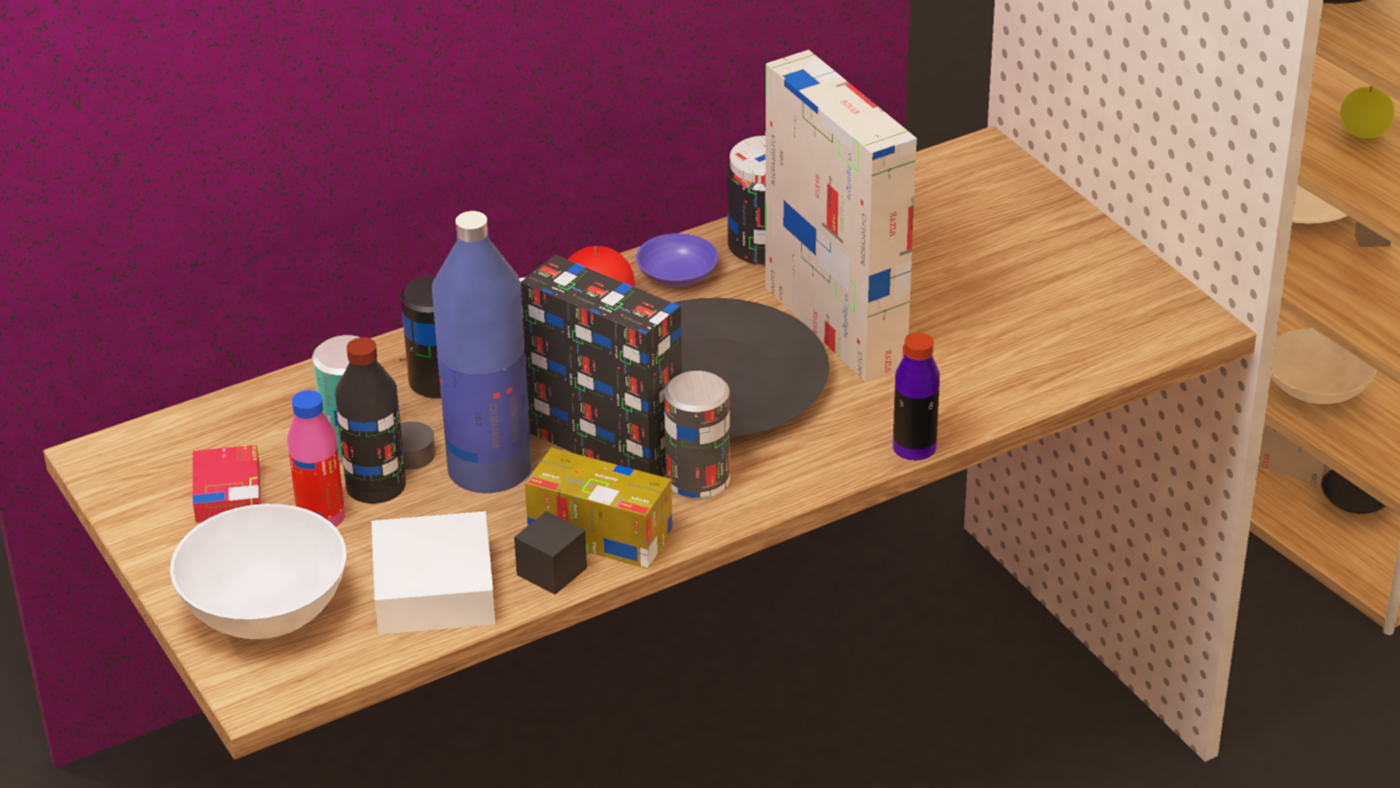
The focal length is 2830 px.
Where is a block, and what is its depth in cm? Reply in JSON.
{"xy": [550, 552], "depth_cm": 277.8}
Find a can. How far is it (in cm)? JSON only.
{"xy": [697, 434], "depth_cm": 286.0}
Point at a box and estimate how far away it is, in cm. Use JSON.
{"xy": [838, 213], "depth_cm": 299.7}
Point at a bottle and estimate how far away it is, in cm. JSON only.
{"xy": [315, 459], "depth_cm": 282.7}
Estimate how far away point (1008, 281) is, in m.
3.217
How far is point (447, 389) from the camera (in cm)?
286.6
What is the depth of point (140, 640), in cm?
350.1
